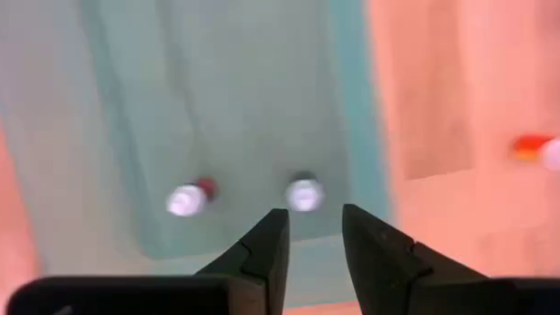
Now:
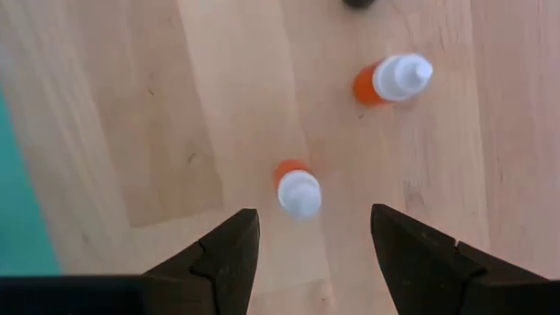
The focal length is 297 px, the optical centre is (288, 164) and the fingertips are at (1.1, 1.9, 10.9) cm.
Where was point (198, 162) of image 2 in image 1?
[460, 134]
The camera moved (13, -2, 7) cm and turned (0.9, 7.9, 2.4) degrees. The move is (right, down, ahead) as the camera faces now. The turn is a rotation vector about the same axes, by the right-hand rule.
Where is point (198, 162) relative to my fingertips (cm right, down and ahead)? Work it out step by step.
Same point in image 1: (460, 134)
Lens distortion: small
Corrected for the turn = (460, 134) rotated by (-0.9, -7.9, -2.4) degrees = (408, 135)
Disparity in x = 408 - 198 = 210 px
Pixels from centre = 408 - 288 = 120 px
Depth = (focal length * move right - pixels from centre * move ahead) / disparity = (297 * 13 - 120 * 7) / 210 = (3861 - 840) / 210 = 3021 / 210 = 14.4 cm
Right of the camera = (x - centre x) * depth / focal length = (198 - 288) * 14.4 / 297 = -4.4 cm
Down from the camera = (y - centre y) * depth / focal length = (162 - 164) * 14.4 / 297 = -0.1 cm
Offset = (right, down, depth) - fingertips = (-4.4, -0.1, 14.4) - (1.1, 1.9, 10.9) = (-5.5, -2.0, 3.5) cm
Between the fingers? no
